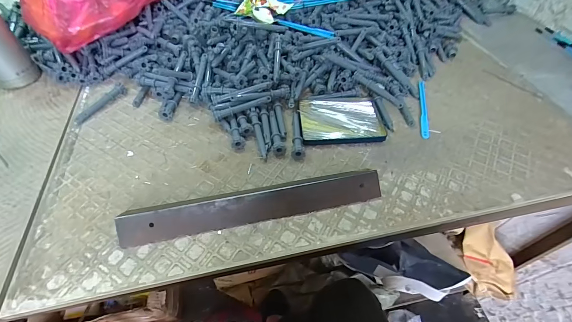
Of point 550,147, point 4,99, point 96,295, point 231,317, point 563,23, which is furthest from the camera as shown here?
point 231,317

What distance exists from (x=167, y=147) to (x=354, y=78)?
32.0 cm

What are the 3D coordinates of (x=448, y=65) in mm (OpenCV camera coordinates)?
(316, -186, 554)

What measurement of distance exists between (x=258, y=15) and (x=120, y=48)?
0.258 metres

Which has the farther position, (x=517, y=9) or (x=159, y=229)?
(x=517, y=9)

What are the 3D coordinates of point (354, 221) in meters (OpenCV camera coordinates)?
(0.084, 0.074, 0.350)

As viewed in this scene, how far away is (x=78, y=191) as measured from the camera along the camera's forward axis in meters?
0.371

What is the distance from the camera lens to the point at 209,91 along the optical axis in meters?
0.451

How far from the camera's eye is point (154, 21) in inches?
21.16

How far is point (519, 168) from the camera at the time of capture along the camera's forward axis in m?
0.400

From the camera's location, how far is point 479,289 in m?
0.813

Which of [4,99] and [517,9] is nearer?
[4,99]

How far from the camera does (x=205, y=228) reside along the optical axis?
33.9 cm

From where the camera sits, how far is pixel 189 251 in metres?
0.324

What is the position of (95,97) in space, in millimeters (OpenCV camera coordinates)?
(-328, -109, 489)

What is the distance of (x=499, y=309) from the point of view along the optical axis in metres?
0.886

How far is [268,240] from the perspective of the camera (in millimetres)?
333

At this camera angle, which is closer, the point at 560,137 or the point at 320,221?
the point at 320,221

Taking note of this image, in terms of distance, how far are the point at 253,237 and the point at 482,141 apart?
1.221 ft

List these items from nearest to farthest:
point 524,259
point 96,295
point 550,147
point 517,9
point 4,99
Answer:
point 96,295, point 550,147, point 4,99, point 517,9, point 524,259

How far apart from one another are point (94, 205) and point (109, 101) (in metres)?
0.206

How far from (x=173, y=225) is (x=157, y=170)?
0.100 meters

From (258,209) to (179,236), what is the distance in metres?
0.097
